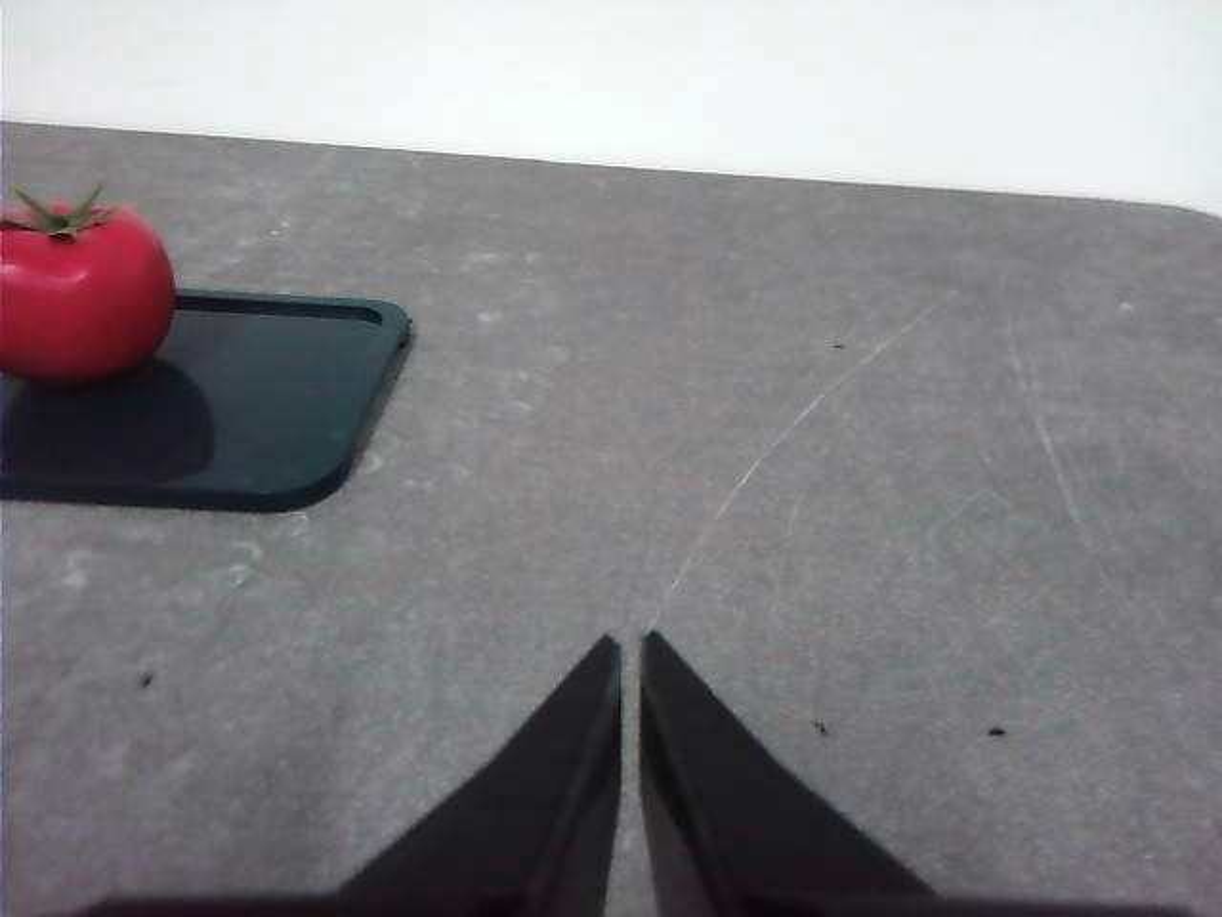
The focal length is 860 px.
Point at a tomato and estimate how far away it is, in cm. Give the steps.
Pixel: (81, 291)
Edge pixels: (88, 193), (88, 379)
Apparent span = 379 − 193 = 186 px
Physical span ≈ 7.9 cm
Distance = focal length × physical span ÷ apparent span = 860 × 7.9 ÷ 186 = 36.5 cm
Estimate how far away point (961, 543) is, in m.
0.329
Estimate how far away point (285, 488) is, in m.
0.315
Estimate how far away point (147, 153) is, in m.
0.632
